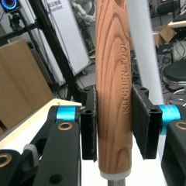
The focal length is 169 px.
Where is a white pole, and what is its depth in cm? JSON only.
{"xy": [144, 46], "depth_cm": 15.6}
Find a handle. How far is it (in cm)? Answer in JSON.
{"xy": [112, 84], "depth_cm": 9.6}
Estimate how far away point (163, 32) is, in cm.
239.5
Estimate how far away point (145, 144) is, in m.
0.077
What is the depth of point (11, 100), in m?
2.026
